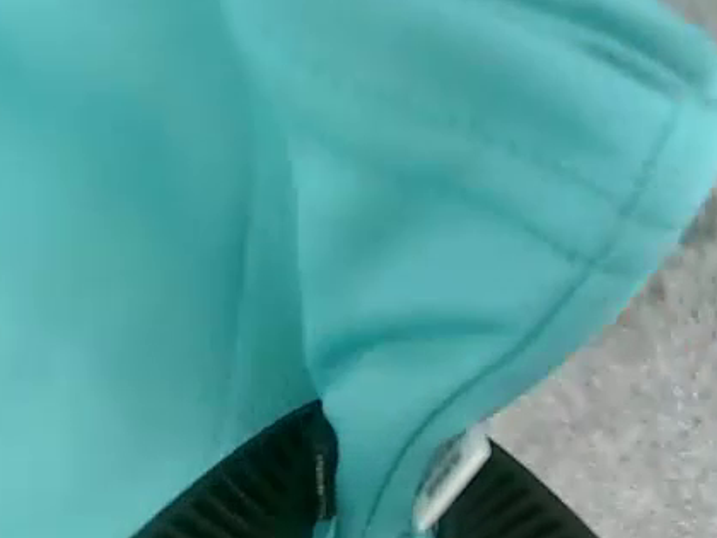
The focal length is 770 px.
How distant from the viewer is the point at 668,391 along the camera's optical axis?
182 mm

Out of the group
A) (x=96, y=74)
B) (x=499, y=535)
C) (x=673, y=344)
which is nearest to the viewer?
(x=499, y=535)

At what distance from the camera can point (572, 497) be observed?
19.1 centimetres

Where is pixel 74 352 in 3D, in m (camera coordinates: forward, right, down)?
(0.172, -0.061, 0.018)

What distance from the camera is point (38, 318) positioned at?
0.170 meters

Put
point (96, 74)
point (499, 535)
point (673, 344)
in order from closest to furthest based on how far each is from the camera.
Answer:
point (499, 535), point (96, 74), point (673, 344)

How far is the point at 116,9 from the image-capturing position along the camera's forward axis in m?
0.150

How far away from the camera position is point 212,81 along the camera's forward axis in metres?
0.152

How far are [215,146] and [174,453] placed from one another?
71mm

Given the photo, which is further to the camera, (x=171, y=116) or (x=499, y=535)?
(x=171, y=116)

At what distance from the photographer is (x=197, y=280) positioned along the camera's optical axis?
0.165 metres

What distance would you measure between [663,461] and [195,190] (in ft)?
0.425

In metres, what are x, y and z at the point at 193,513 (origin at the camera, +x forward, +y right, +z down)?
(0.100, -0.021, 0.031)

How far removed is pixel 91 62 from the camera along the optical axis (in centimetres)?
15.3

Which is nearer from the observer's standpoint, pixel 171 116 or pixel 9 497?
pixel 171 116

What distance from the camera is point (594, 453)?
0.188 metres

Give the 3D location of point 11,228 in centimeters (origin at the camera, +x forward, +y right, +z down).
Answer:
(16.4, -7.0, -0.8)

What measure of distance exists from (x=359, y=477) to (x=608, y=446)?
0.301 feet

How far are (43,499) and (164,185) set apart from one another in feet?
0.264

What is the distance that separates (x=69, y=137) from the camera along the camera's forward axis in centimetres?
15.8

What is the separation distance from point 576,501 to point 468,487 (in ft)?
0.318

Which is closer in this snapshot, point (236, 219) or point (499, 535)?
point (499, 535)

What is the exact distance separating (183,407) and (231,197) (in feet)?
0.162
